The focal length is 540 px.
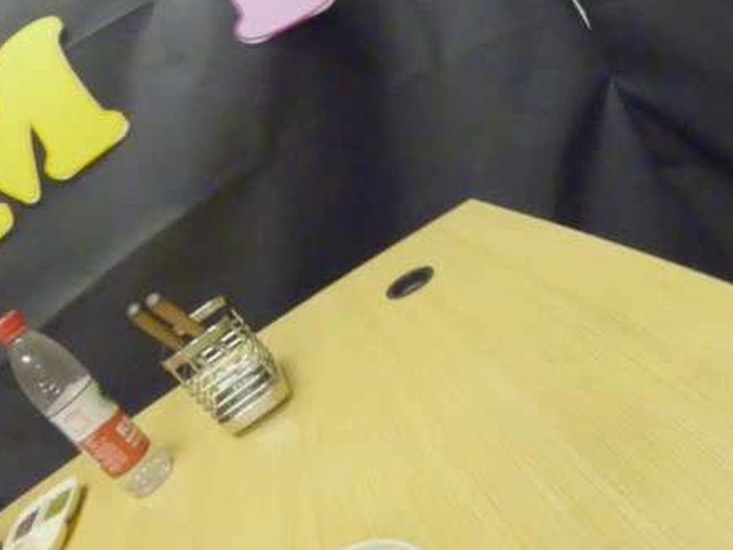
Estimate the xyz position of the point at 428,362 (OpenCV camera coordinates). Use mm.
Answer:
(49, 79, 416)

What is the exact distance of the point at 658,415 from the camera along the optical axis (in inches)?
9.28

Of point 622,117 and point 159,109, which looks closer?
point 159,109

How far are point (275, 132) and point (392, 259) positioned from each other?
11.94 inches

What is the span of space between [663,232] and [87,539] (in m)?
1.025

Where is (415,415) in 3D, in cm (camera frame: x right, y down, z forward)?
(3.3, 11.1, 35.9)

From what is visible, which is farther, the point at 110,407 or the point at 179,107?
the point at 179,107

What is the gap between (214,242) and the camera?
807 millimetres

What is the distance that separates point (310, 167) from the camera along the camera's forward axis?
0.814 meters

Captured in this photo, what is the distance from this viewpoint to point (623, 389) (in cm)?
26.9

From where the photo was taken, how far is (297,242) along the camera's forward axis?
836 mm

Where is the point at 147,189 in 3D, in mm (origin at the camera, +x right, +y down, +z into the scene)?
(-338, -156, 768)

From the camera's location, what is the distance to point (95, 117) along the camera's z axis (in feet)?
2.387

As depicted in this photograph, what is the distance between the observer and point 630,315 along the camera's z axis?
327 millimetres

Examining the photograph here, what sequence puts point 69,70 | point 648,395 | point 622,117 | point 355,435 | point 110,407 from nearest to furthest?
point 648,395
point 355,435
point 110,407
point 69,70
point 622,117

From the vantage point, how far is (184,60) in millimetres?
735

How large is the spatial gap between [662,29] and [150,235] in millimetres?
842

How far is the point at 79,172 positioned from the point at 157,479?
0.550m

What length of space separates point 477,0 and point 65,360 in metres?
0.836

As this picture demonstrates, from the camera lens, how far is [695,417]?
219mm

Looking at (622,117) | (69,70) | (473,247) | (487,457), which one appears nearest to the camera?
(487,457)

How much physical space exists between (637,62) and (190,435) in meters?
0.874

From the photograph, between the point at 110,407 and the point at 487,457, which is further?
the point at 110,407
